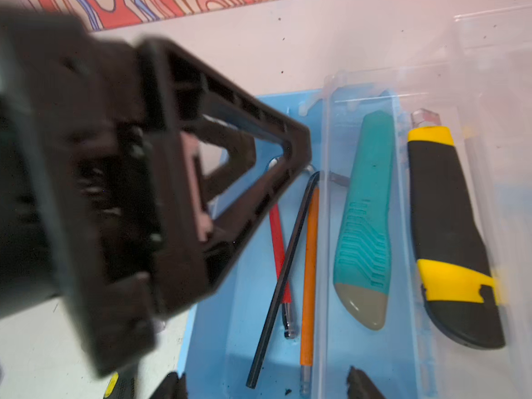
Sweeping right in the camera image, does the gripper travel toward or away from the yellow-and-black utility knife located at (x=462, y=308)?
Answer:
Toward.
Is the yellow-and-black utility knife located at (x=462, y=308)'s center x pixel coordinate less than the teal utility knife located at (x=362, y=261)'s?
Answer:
No.
